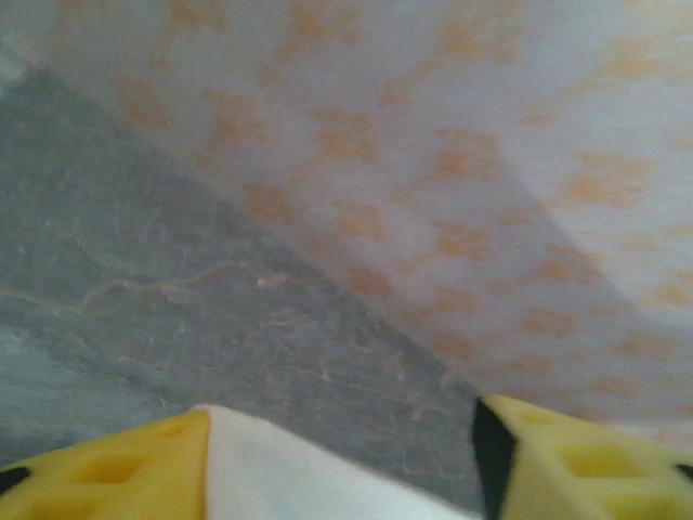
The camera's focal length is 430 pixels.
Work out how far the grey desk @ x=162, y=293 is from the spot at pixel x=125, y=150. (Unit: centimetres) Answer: 13.8
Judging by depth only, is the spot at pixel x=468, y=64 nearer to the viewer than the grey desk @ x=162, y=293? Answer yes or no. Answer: Yes
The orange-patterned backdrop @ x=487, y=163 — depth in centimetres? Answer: 31.1
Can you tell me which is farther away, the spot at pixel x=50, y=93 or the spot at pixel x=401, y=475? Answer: spot at pixel x=401, y=475
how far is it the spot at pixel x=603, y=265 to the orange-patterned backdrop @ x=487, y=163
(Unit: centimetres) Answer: 14.1
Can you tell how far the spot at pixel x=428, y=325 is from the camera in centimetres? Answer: 50.4
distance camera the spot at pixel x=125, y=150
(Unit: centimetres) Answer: 38.7
